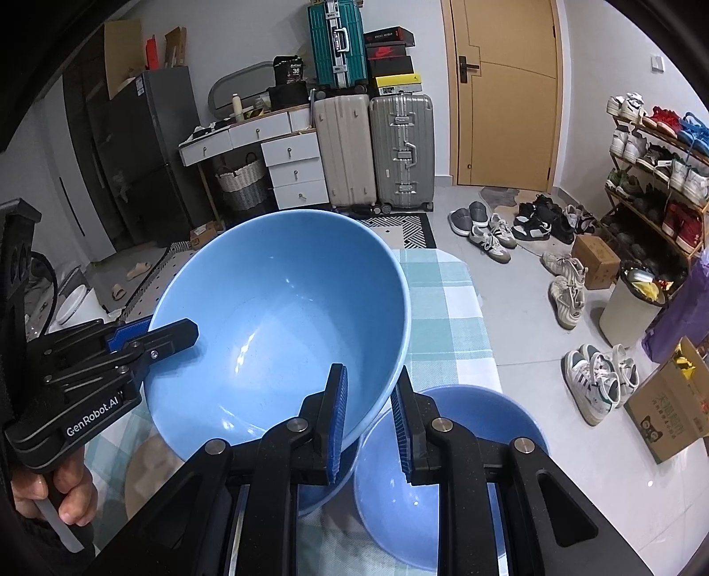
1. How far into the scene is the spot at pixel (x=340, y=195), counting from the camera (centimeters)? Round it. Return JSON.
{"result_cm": 153}
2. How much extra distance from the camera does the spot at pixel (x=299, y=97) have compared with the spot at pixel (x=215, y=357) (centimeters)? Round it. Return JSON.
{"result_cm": 97}
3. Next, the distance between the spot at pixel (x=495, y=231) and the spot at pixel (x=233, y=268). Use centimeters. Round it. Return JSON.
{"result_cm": 140}
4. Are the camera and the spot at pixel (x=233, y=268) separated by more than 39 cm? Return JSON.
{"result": false}
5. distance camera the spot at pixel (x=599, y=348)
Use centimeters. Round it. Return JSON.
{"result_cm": 76}
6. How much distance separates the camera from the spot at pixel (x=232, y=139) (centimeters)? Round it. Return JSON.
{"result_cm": 123}
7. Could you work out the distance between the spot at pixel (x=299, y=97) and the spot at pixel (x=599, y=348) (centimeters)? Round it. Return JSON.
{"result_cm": 188}
